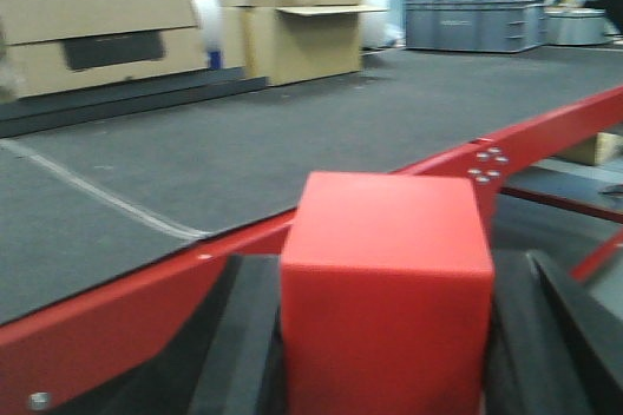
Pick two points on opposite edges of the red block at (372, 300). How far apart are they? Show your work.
True size ≈ 3.4 cm
Edges: (283, 296), (489, 306)
Size in the image = sqrt((489 - 283)^2 + (306 - 296)^2) = 206 px
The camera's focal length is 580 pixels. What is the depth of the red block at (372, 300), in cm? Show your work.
Depth = focal length * true size / size in the image = 580 * 3.4 / 206 = 9.6 cm
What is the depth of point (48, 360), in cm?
58.4
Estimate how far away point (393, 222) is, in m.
0.105
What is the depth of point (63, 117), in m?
1.308
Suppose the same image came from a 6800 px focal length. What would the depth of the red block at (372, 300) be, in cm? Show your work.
Depth = focal length * true size / size in the image = 6800 * 3.4 / 206 = 112.2 cm
